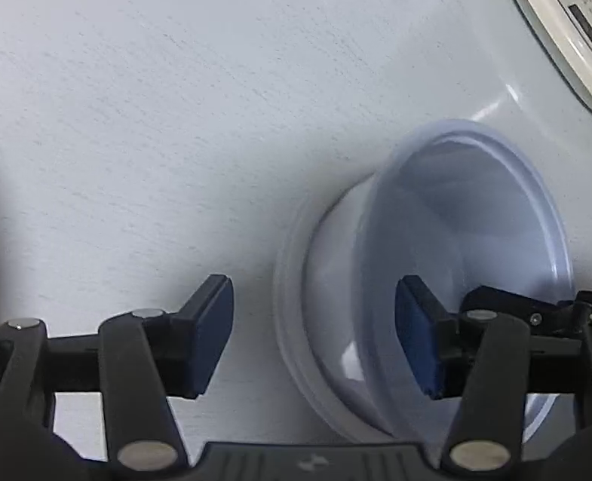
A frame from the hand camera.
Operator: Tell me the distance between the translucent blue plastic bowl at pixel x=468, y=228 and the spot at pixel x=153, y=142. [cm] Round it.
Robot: 14cm.
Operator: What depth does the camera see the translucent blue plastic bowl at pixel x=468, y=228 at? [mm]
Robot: 219mm.
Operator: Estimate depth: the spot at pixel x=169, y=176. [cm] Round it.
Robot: 23cm.
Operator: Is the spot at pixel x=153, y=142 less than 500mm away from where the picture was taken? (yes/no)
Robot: Yes.
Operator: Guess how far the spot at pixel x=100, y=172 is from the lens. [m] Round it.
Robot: 0.22m.
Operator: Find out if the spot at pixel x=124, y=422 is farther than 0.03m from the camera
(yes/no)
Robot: Yes.
